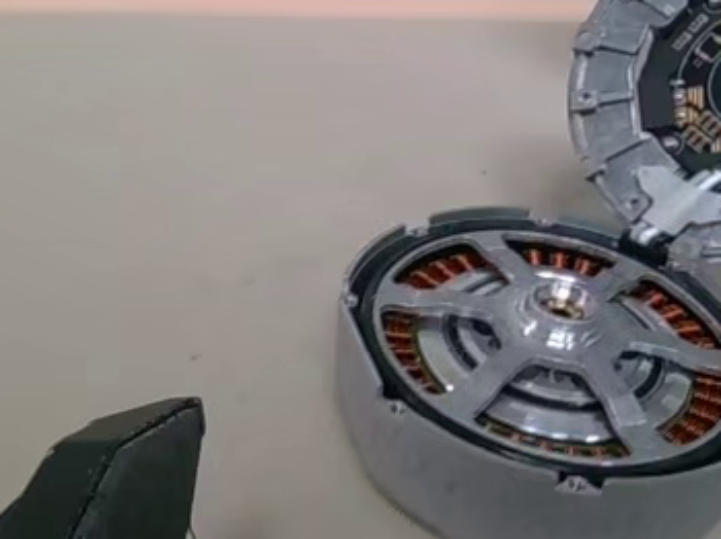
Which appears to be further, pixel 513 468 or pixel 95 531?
pixel 513 468

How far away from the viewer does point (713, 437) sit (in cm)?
14.0

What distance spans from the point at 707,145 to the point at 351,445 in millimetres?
105

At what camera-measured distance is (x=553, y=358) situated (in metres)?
0.154

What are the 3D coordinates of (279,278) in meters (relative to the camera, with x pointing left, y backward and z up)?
(0.021, -0.214, -0.003)

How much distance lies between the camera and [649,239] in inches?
7.10

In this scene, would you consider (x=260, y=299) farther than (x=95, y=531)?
Yes

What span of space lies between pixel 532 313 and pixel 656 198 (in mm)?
45

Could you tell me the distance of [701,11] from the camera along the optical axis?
0.180 meters

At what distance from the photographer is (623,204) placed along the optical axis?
0.631ft

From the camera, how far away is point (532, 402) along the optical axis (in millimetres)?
147

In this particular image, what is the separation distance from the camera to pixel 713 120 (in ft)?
0.596

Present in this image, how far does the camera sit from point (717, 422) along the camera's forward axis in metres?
0.144

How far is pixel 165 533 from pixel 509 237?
12.0 cm

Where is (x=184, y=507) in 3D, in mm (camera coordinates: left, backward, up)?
(21, -96, -29)

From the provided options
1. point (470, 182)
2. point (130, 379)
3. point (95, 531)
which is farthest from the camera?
point (470, 182)

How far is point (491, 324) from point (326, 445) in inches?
1.68

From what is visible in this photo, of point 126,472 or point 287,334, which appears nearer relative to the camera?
point 126,472

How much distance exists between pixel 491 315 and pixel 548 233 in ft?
0.111

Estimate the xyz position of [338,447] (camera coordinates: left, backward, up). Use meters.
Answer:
(0.004, -0.168, -0.038)

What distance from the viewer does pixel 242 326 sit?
19.8cm

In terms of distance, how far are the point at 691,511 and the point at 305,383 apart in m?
0.086

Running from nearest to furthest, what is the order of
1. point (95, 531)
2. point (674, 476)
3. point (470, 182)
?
point (95, 531) → point (674, 476) → point (470, 182)
